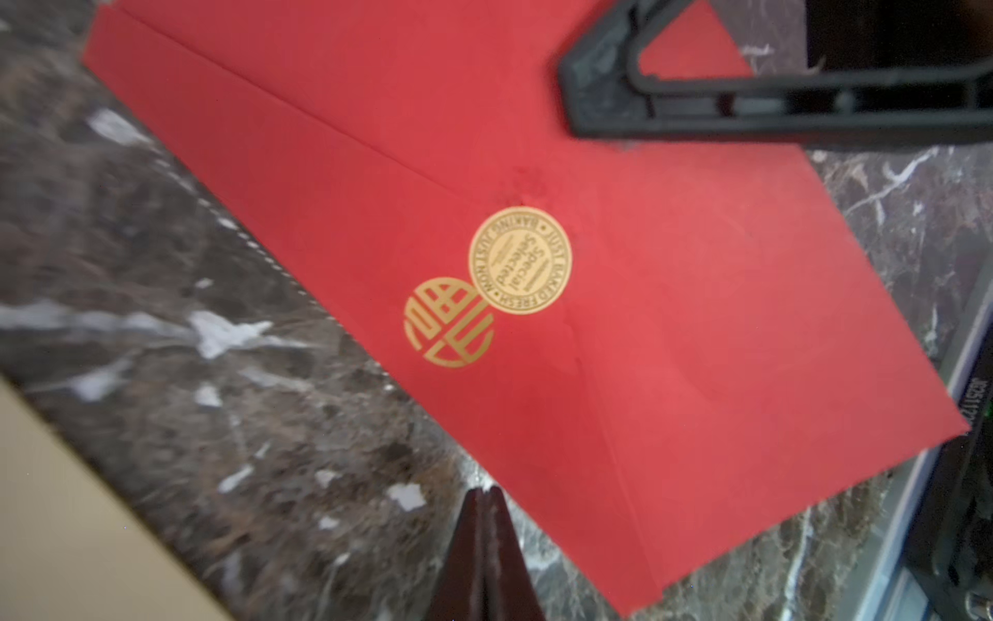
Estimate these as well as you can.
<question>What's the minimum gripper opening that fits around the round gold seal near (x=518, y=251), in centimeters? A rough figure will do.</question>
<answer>3 centimeters</answer>
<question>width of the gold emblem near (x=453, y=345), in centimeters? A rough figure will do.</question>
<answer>3 centimeters</answer>
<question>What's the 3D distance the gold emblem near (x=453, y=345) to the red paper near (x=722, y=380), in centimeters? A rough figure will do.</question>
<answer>8 centimeters</answer>
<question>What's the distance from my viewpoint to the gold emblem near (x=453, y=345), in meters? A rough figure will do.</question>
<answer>0.10 meters</answer>
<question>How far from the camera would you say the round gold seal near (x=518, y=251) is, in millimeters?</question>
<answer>92 millimeters</answer>
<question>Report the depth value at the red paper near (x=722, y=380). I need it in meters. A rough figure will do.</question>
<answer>0.10 meters</answer>
